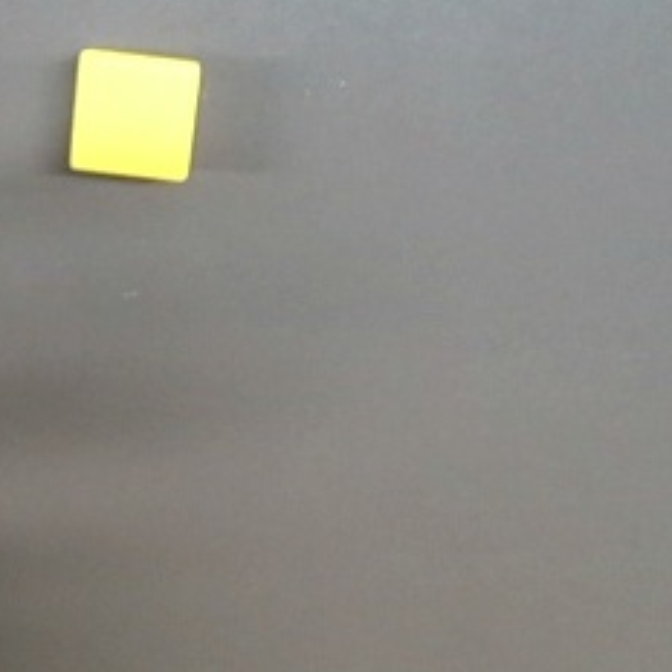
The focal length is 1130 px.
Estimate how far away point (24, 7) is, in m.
0.503
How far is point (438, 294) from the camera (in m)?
0.532
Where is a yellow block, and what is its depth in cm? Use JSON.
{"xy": [137, 99], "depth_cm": 47.6}
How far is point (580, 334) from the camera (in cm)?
53.6
